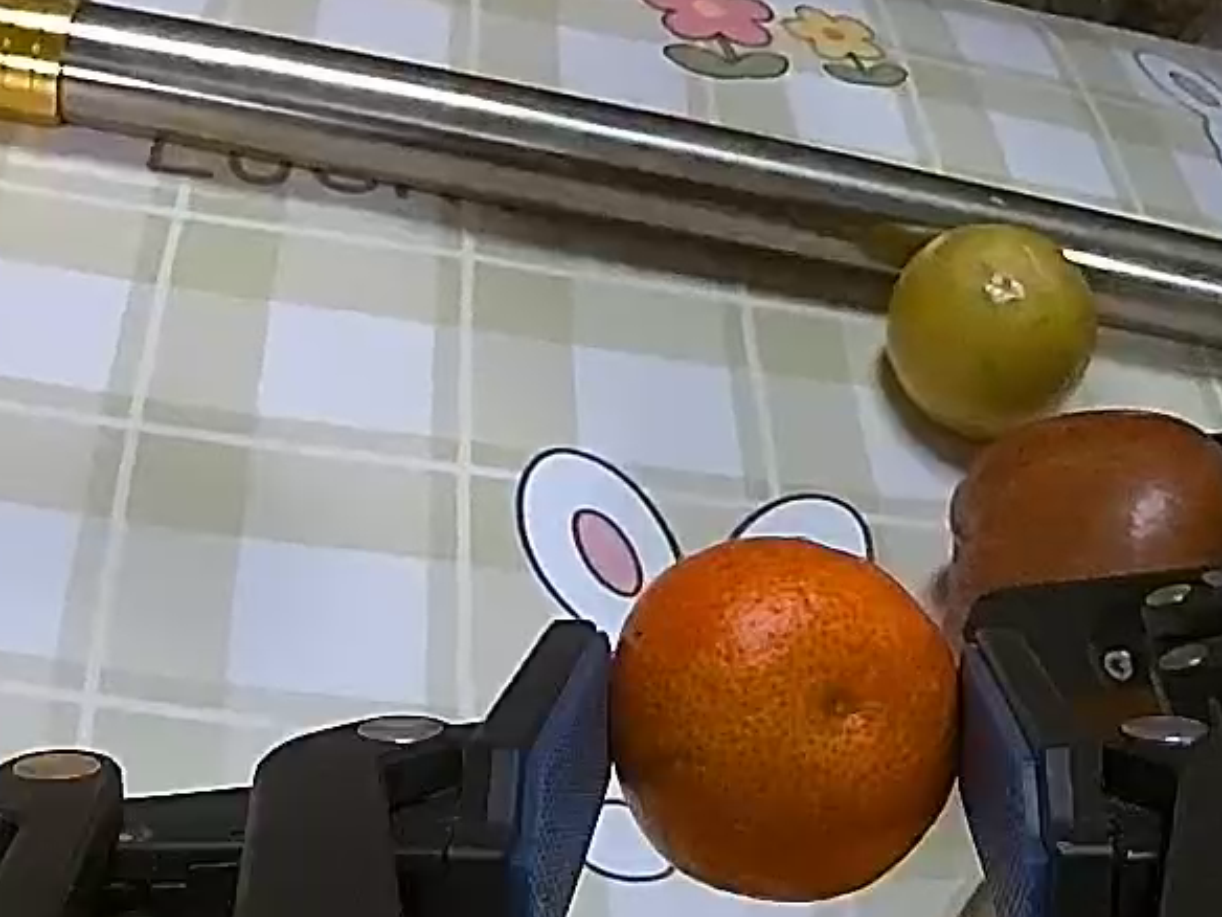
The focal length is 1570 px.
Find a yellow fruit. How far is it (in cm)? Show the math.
Pixel: (986, 315)
Opposite edges: (912, 402), (1060, 254)
Apparent size = sqrt((1060 - 912)**2 + (402 - 254)**2) = 209 px
True size ~ 4.7 cm
Distance from the camera = focal length * true size / apparent size = 1570 * 4.7 / 209 = 35.3 cm
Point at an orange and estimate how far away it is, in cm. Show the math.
Pixel: (777, 683)
Opposite edges: (783, 539), (783, 899)
Apparent size = 899 - 539 = 360 px
True size ~ 3.6 cm
Distance from the camera = focal length * true size / apparent size = 1570 * 3.6 / 360 = 15.7 cm
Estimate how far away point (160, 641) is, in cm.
25.4
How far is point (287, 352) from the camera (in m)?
0.312
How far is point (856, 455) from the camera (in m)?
0.346
